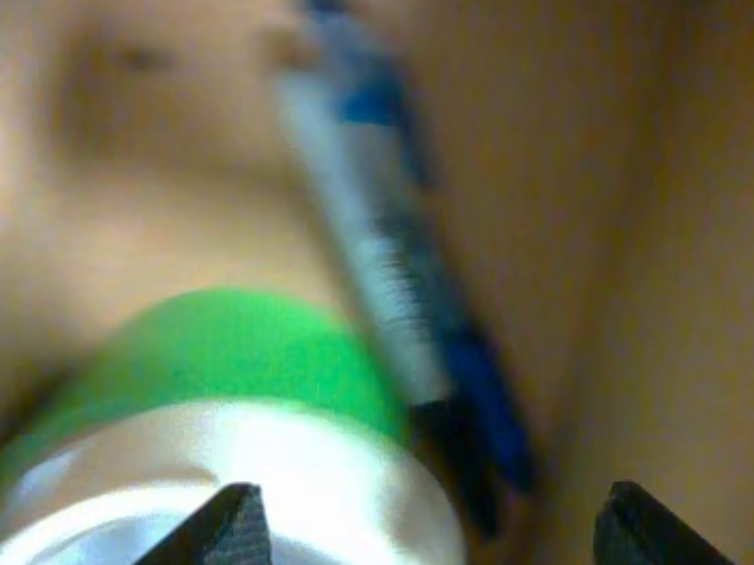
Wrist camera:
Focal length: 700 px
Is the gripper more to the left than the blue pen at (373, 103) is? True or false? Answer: false
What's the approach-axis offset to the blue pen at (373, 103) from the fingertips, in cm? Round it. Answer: 9
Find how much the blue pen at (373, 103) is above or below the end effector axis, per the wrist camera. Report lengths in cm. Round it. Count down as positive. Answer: -4
